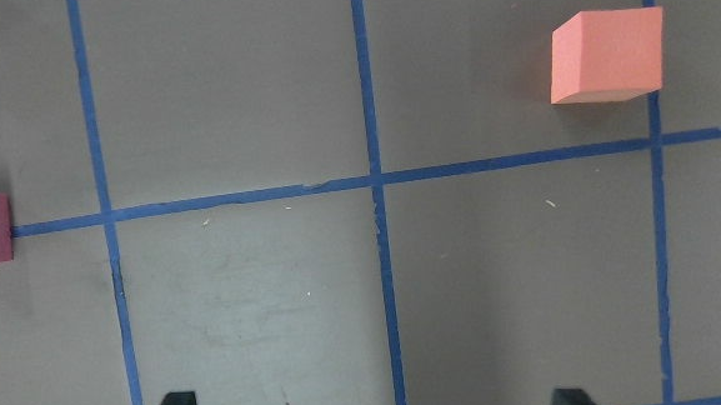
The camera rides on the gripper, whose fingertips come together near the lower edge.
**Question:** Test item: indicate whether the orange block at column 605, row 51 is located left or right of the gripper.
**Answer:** right

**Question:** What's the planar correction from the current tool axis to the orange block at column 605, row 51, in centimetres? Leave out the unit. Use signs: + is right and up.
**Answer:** [18.4, 13.2]

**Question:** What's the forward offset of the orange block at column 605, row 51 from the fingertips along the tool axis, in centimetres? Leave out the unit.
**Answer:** 30.8

